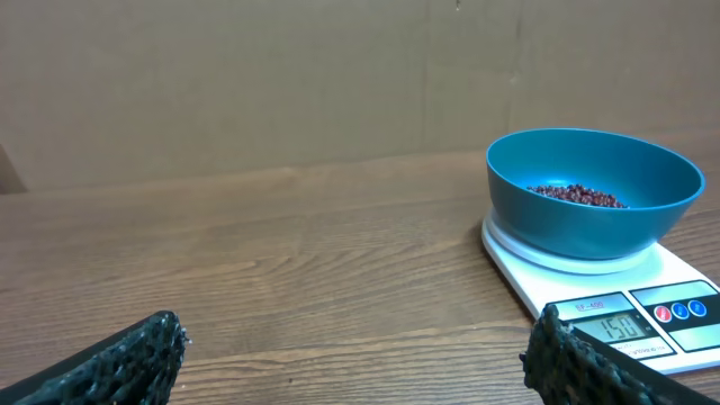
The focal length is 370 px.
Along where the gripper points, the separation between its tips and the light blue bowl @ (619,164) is 28 cm.
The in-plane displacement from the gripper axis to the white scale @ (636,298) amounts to 22 cm right and 12 cm down.
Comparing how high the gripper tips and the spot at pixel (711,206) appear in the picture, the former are lower.
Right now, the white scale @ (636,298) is 30 cm from the gripper tips.
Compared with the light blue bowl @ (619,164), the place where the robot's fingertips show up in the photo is lower.
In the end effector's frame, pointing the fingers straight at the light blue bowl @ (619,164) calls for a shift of 26 cm right and 6 cm down.
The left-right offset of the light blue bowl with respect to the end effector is 26 cm right.
